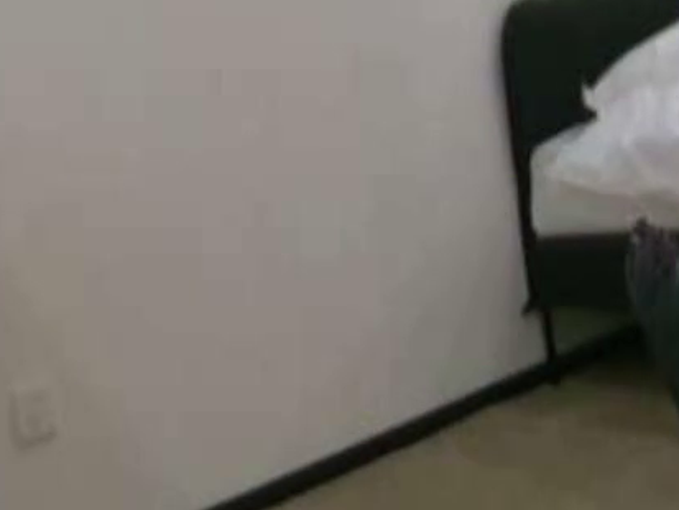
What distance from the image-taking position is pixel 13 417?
5.262ft

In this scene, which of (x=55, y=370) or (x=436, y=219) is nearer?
(x=55, y=370)

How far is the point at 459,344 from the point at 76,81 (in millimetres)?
1103

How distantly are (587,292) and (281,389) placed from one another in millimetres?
805

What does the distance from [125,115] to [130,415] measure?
49.5 cm

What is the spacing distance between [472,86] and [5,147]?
120.5 cm

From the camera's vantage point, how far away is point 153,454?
1744mm

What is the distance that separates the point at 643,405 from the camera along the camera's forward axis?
1.991 metres

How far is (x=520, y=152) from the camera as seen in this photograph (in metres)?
2.244

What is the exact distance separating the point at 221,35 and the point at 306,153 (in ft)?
0.976

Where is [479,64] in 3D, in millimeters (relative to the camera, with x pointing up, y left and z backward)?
(379, -363, -2195)

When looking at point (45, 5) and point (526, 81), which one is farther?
point (526, 81)

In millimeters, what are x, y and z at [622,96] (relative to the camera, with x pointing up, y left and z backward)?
(309, -725, -2184)

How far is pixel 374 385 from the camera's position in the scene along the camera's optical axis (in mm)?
2031

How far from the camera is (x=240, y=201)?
6.111 feet

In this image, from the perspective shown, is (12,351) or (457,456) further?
(457,456)

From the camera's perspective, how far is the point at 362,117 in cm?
202.3

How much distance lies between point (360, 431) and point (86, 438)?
68.3 cm

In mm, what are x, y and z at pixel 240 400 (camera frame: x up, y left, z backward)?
(-254, 233, -1850)

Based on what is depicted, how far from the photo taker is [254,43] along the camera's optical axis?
1874 millimetres

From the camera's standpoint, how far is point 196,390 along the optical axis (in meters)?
1.797
